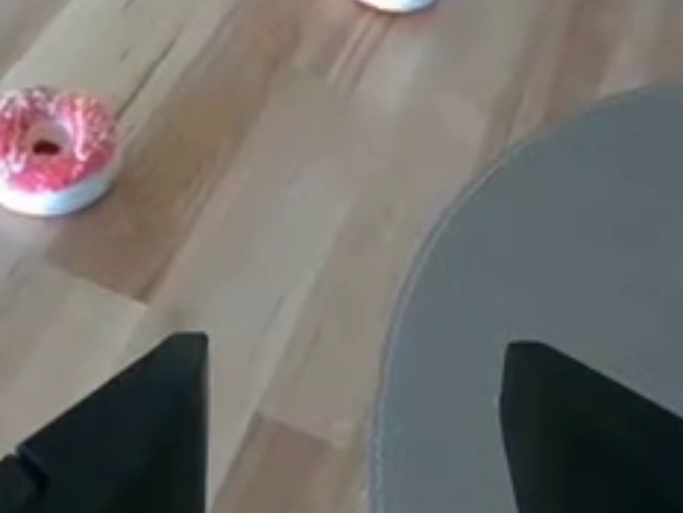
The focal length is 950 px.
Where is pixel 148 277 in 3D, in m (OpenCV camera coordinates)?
(-0.065, 0.007, 0.314)

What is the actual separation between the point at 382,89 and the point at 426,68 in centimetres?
2.5

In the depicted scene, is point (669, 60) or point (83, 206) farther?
point (669, 60)

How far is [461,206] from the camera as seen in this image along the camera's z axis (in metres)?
0.35

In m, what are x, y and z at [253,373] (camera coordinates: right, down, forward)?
(-0.028, 0.037, 0.300)

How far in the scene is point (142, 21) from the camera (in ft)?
1.26

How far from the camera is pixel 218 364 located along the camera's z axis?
11.79 inches

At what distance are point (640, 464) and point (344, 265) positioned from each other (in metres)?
0.26

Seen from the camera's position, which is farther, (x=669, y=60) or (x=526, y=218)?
(x=669, y=60)

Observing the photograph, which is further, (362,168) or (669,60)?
(669,60)

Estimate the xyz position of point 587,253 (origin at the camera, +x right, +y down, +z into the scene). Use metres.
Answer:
(0.088, -0.001, 0.350)

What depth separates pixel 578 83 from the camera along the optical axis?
16.04 inches

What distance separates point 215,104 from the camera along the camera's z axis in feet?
1.20

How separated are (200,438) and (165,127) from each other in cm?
27.3

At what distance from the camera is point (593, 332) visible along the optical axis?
33.0 centimetres

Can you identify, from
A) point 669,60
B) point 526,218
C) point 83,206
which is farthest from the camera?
point 669,60

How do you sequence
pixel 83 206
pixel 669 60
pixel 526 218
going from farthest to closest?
pixel 669 60 → pixel 526 218 → pixel 83 206

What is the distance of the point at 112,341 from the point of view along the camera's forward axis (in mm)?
298

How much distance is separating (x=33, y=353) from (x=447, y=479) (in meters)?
0.13

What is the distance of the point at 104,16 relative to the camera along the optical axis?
0.38 m

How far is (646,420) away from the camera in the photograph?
86 mm

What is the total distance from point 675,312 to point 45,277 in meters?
0.22

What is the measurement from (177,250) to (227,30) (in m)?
0.11
